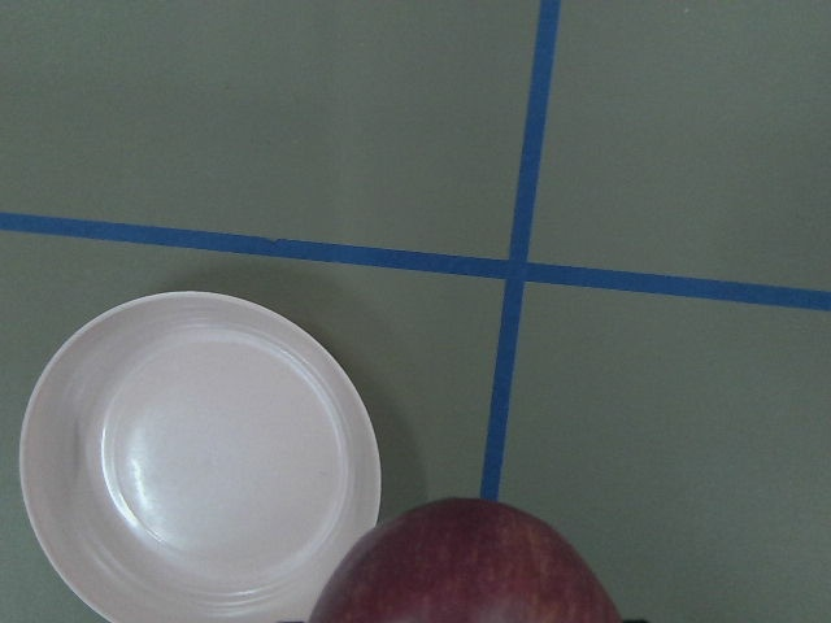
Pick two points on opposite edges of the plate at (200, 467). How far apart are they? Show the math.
Real size: about 20.1 cm
Edges: (21, 457), (378, 457)
Size in the image = 378 - 21 = 357 px
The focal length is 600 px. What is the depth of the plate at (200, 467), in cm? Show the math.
Depth = focal length * real size / size in the image = 600 * 20.1 / 357 = 33.8 cm
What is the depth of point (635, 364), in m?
0.329
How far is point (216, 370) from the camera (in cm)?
34.5
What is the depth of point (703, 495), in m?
0.335
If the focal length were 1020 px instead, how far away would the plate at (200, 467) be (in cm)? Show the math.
Depth = focal length * real size / size in the image = 1020 * 20.1 / 357 = 57.4 cm
